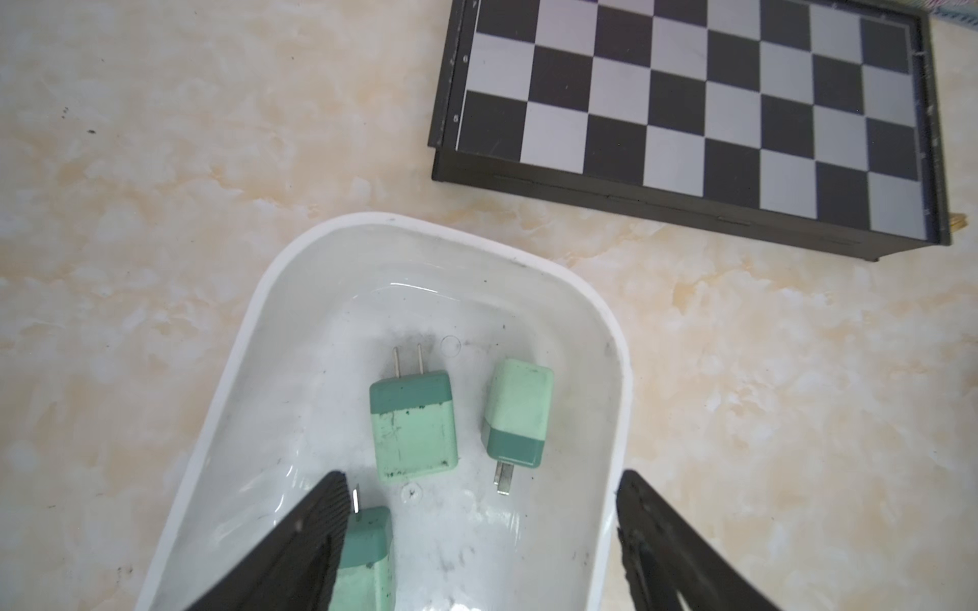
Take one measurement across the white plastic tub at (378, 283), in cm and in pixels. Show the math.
True span ~ 16.5 cm
Edge pixels: (209, 411), (629, 411)
Span in pixels = 629 - 209 = 420 px
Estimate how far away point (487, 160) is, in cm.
19.0
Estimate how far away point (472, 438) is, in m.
0.196
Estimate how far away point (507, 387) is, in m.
0.164
